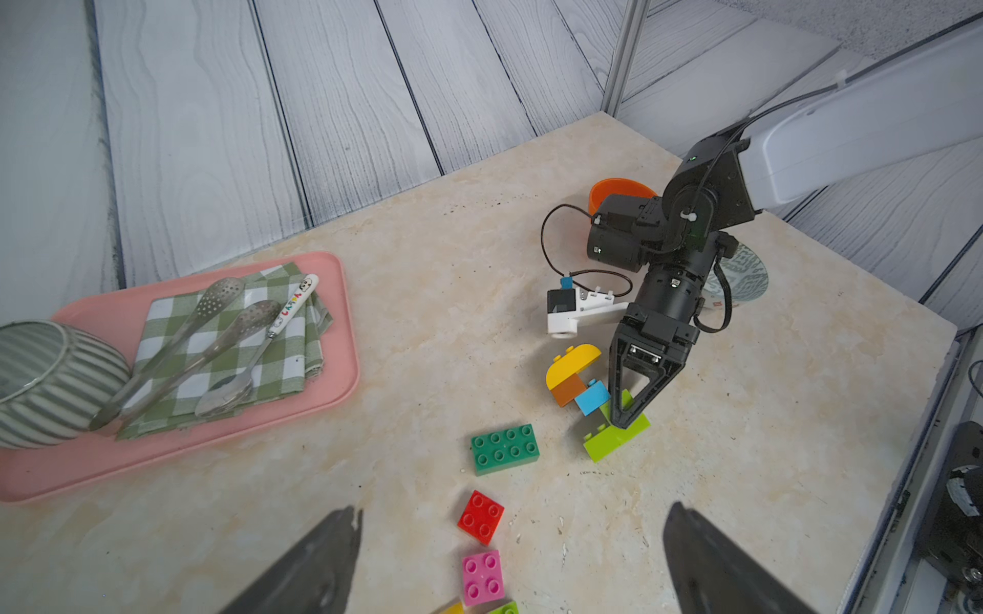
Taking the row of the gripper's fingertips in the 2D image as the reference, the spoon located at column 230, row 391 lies above it.
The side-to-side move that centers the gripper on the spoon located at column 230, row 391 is 26.3 centimetres to the left.
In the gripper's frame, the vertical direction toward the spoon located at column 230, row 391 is down.
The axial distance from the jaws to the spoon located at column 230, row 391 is 20.6 centimetres.
